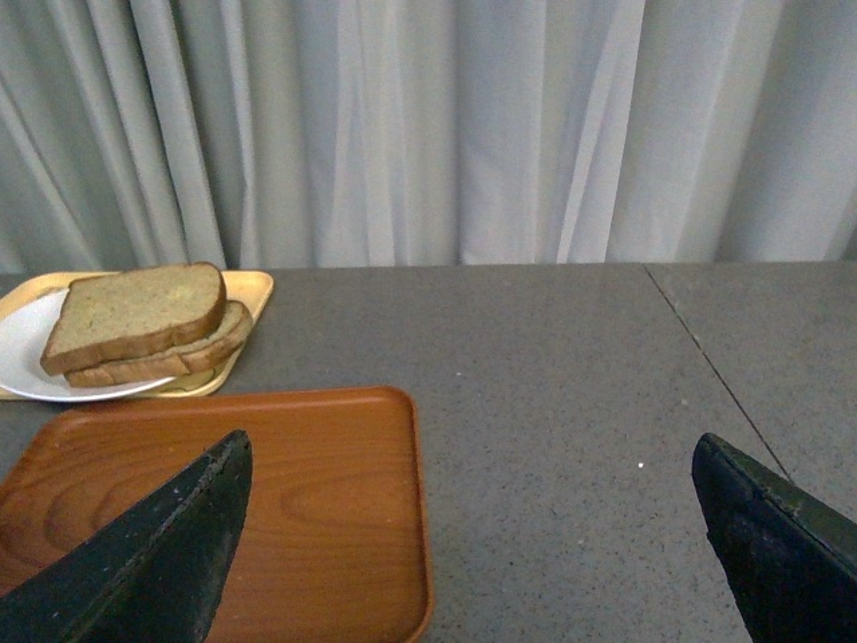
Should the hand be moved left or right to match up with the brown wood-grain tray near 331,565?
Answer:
Left.
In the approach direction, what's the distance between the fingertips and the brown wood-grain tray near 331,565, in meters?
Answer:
Approximately 0.141 m.
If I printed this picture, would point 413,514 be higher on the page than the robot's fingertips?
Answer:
No.
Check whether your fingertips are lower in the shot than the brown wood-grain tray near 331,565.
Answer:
No.
